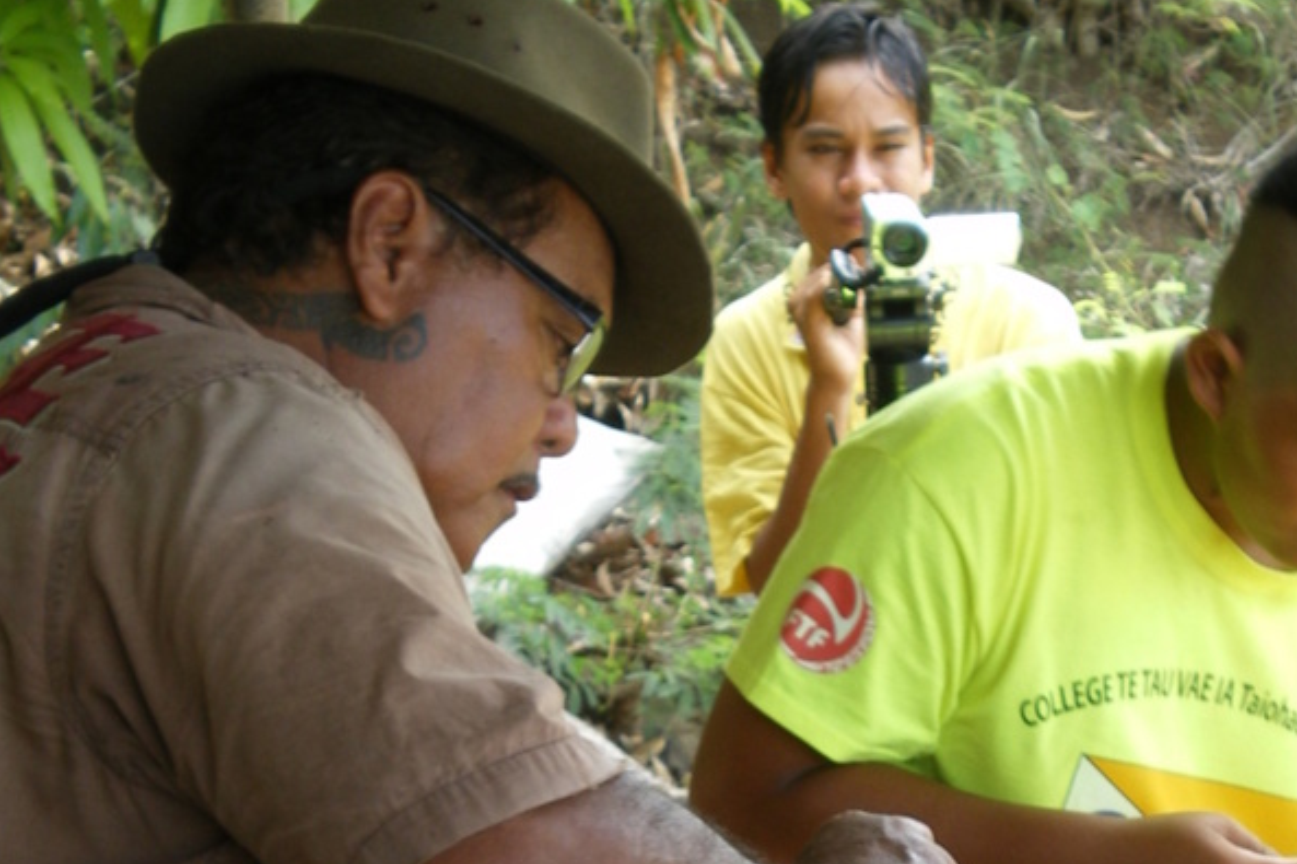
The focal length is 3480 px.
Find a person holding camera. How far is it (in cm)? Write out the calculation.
Pixel: (788, 318)
Edges: (755, 589), (895, 16)
Size in pixels = √((895 − 755)² + (589 − 16)²) = 590 px
Real size ≈ 65.5 cm
Depth = focal length × real size / size in pixels = 3480 × 65.5 / 590 = 386.3 cm
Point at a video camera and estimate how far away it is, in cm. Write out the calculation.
Pixel: (906, 285)
Edges: (867, 407), (937, 217)
Size in pixels = √((937 − 867)² + (407 − 217)²) = 202 px
Real size ≈ 21.2 cm
Depth = focal length × real size / size in pixels = 3480 × 21.2 / 202 = 365.2 cm
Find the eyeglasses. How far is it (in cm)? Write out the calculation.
Pixel: (545, 283)
Edges: (431, 187), (596, 357)
Size in pixels = √((596 − 431)² + (357 − 187)²) = 237 px
Real size ≈ 15.0 cm
Depth = focal length × real size / size in pixels = 3480 × 15.0 / 237 = 220.3 cm
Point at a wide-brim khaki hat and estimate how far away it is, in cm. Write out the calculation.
Pixel: (488, 84)
Edges: (187, 31), (700, 237)
Size in pixels = √((700 − 187)² + (237 − 31)²) = 553 px
Real size ≈ 34.8 cm
Depth = focal length × real size / size in pixels = 3480 × 34.8 / 553 = 219.0 cm
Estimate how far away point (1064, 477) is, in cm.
254.3
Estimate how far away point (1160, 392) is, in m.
2.614
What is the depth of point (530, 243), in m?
2.163
